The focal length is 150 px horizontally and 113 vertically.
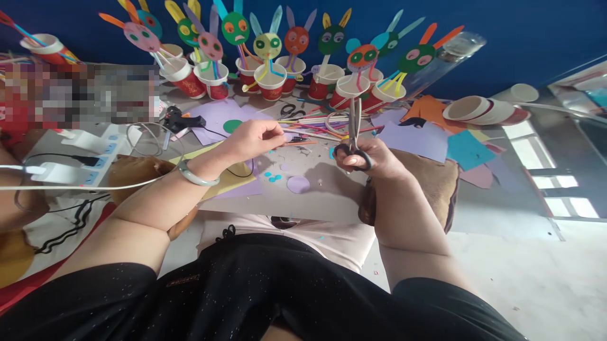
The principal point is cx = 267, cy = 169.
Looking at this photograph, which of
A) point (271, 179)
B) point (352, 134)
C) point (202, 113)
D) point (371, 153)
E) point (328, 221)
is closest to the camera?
point (352, 134)

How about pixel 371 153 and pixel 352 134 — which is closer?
pixel 352 134

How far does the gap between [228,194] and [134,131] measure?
29.2cm

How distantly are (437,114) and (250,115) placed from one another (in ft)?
1.738

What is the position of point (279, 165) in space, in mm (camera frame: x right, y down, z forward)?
(28, -13, 350)

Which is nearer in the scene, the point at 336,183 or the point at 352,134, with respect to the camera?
the point at 352,134

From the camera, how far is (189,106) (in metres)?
0.396

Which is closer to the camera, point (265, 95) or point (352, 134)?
point (352, 134)

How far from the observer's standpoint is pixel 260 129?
22.3 cm

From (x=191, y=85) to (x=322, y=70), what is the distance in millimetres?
324

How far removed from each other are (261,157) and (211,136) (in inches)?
5.69

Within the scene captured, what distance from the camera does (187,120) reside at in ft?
1.185

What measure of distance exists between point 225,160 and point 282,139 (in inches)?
3.96

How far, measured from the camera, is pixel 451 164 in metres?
0.330

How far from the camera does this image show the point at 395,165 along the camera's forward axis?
22.0cm

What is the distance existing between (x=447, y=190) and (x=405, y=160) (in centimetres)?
10.9

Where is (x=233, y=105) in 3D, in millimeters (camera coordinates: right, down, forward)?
(-90, -230, 405)

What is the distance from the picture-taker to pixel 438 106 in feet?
1.449

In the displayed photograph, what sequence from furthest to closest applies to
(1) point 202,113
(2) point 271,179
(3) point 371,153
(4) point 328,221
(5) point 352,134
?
(4) point 328,221 → (1) point 202,113 → (2) point 271,179 → (3) point 371,153 → (5) point 352,134

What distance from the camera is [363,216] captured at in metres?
0.311

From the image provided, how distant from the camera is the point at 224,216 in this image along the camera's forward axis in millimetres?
472

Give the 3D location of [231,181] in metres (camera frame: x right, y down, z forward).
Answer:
(-0.077, 0.032, 0.327)

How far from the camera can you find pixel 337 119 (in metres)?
0.408
